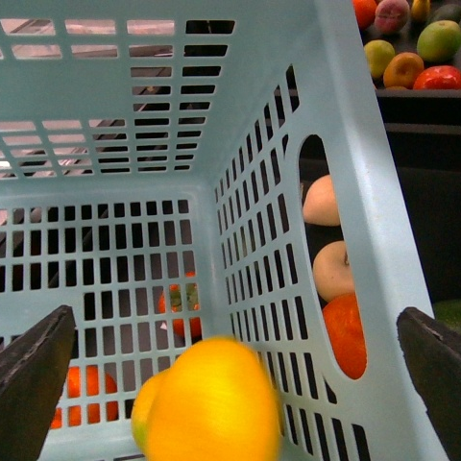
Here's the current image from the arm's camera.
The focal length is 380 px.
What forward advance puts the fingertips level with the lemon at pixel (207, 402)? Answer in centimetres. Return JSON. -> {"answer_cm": 5.0}
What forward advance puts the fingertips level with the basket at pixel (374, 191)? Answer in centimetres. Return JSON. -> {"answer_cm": 5.3}
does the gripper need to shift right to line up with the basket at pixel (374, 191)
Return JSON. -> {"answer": true}
